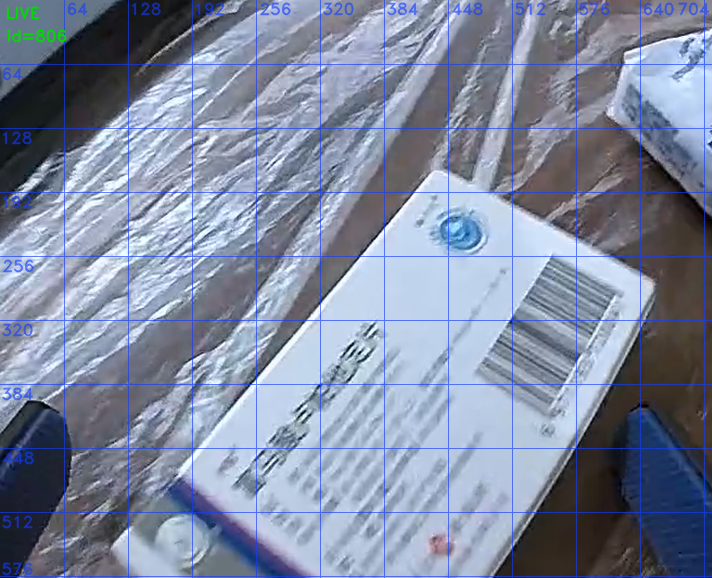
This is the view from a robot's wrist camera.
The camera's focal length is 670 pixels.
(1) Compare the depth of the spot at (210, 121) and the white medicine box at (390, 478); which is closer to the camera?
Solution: white medicine box at (390, 478)
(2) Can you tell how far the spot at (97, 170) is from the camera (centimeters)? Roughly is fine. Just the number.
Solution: 15
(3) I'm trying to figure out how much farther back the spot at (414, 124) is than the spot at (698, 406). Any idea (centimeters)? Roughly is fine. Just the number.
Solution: 4
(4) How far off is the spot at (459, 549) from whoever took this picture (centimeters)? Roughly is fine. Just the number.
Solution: 9
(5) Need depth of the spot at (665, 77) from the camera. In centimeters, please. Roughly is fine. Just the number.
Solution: 13
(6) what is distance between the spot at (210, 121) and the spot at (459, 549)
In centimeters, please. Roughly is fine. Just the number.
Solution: 11
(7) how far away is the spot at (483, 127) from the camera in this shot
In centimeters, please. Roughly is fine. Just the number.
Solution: 15
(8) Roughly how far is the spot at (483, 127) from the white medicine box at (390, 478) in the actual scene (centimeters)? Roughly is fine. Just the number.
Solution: 9
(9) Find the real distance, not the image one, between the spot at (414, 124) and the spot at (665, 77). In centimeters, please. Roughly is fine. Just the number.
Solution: 6
